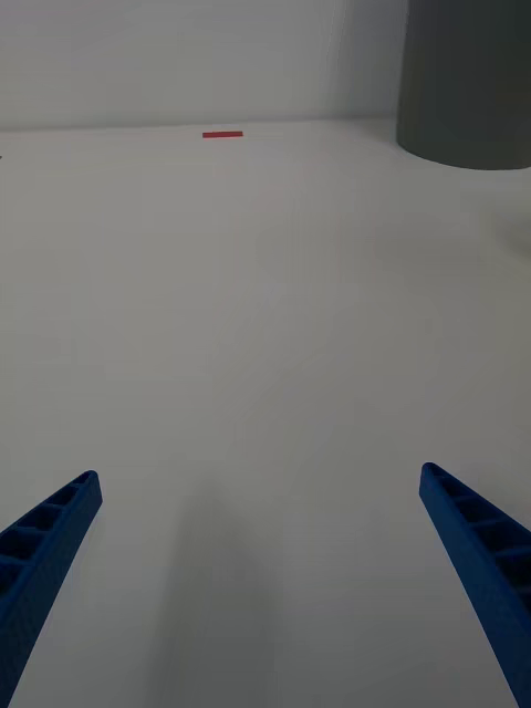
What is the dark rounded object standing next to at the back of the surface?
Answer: The pale wall.
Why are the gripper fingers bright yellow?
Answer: They aren't yellow; they're blue.
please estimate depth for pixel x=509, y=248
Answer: 12.4 inches.
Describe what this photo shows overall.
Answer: A mostly bare, pale surface stretches back to a light wall, with two blue gripper fingers reaching in from the lower corners. A dark gray, rounded object stands at the upper right, and a small red strip lies near the back edge.
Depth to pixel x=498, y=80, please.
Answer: 14.2 inches.
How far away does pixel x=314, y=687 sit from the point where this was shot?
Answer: 5.3 inches.
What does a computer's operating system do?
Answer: It manages the computer's hardware and lets other programs run on it.
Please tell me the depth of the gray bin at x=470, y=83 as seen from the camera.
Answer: 14.7 inches.
